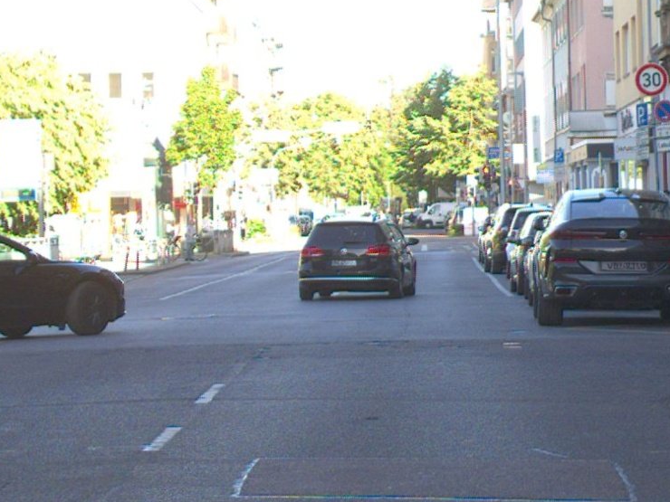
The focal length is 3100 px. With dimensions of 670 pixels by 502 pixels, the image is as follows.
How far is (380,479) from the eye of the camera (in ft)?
57.2

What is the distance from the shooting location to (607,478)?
57.4ft

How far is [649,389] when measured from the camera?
25306mm

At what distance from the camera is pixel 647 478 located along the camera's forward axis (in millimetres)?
17665

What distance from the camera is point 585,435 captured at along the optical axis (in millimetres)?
20908

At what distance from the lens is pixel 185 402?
79.1ft

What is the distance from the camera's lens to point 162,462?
736 inches

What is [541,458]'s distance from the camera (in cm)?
1890

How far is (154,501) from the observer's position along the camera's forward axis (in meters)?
16.1
